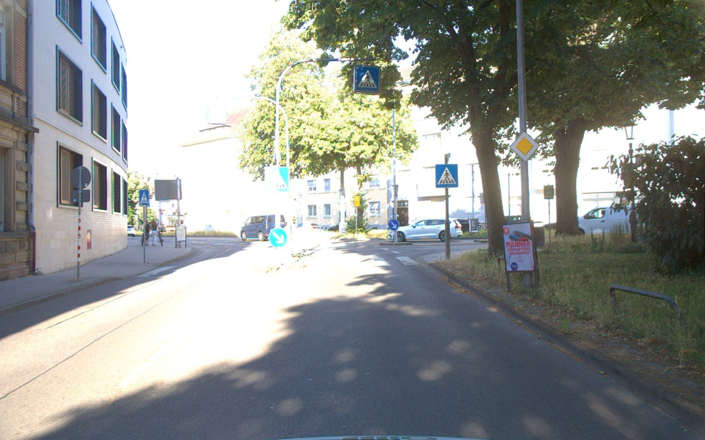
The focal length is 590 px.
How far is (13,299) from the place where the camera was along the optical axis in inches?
479

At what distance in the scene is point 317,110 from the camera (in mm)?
47381

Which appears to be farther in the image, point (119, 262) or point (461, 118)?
point (119, 262)

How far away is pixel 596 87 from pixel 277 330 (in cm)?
1178

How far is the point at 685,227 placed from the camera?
10085 mm

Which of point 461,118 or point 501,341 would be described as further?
point 461,118

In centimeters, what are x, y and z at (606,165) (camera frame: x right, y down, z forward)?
(485, -95, 1158)

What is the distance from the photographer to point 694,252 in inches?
406

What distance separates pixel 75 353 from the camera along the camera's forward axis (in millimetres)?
7063

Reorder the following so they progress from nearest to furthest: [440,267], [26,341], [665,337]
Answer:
[665,337]
[26,341]
[440,267]

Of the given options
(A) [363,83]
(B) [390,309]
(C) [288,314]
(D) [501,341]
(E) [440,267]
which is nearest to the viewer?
(D) [501,341]

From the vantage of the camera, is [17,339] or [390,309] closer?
[17,339]

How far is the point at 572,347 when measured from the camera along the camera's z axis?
23.0ft

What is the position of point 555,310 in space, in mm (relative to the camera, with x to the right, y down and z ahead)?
(2978, 1354, 8968)

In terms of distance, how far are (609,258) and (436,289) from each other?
3878 millimetres

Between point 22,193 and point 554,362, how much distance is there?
15.6m

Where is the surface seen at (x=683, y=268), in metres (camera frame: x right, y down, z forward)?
(5.75, 0.88, 10.48)

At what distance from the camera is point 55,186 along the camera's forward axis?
1918 cm

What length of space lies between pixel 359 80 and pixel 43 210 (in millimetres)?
10353

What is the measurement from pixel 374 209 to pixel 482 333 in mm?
58932

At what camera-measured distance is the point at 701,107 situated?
87.0ft

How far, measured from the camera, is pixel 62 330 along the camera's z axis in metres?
8.74

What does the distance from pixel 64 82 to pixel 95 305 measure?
12.3m
